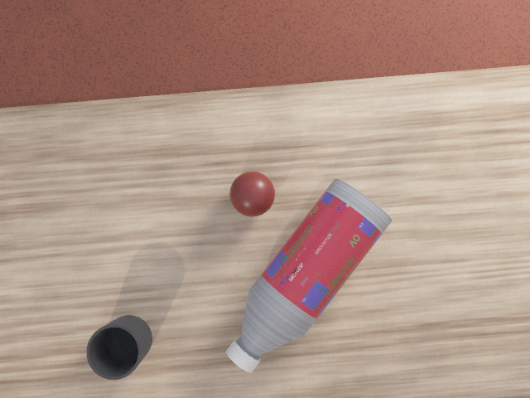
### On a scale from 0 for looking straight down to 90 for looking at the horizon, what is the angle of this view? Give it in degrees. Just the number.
2

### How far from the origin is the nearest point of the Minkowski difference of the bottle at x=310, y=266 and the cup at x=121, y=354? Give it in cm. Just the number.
7

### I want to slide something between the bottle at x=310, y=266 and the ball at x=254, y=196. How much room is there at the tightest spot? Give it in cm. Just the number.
3

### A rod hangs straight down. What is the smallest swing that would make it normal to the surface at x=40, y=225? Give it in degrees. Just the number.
0

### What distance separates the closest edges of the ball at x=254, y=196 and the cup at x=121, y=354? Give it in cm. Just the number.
14

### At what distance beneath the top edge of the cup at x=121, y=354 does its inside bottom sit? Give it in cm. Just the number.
4

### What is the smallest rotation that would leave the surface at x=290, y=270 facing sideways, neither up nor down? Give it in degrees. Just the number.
60

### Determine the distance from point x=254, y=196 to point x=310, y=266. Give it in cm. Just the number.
8

